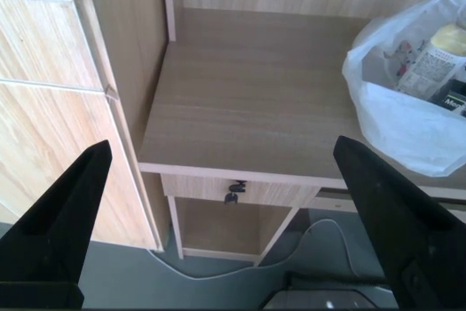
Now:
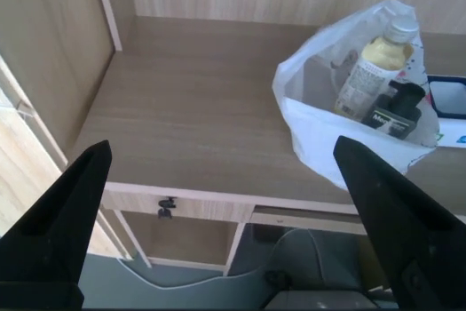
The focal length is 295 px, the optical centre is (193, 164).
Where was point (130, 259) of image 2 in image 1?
[162, 250]
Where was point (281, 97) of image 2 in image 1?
[359, 81]
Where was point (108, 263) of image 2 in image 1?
[139, 254]
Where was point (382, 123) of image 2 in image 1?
[454, 106]
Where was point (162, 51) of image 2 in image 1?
[215, 42]
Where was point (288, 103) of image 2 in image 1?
[368, 87]
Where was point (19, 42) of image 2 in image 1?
[113, 27]
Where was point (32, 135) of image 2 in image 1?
[111, 120]
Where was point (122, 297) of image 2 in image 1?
[156, 287]
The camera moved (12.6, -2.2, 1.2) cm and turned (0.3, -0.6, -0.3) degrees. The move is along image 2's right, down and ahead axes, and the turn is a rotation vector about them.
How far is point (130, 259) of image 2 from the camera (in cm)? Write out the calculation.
Match in image 1: (162, 250)
Lens distortion: small
Without the rotation = (162, 250) rotated by (-0.3, 0.6, 0.3) degrees = (165, 251)
Shift in x = 165 − 130 = 35 px
Pixels from centre = 165 − 193 = -28 px
Depth = (focal length × move right − pixels from centre × move ahead) ÷ shift = (295 × 12.6 − (-28) × 1.2) ÷ 35 = (3717 − (-33.6)) ÷ 35 = 3750.6 ÷ 35 = 107.2 cm
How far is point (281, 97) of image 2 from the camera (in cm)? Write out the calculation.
Match in image 1: (359, 81)
Lens distortion: small
Without the rotation = (359, 81) rotated by (-0.3, 0.6, 0.3) degrees = (363, 83)
Shift in x = 363 − 281 = 82 px
Pixels from centre = 363 − 193 = 170 px
Depth = (focal length × move right − pixels from centre × move ahead) ÷ shift = (295 × 12.6 − 170 × 1.2) ÷ 82 = (3717 − 204) ÷ 82 = 3513 ÷ 82 = 42.8 cm
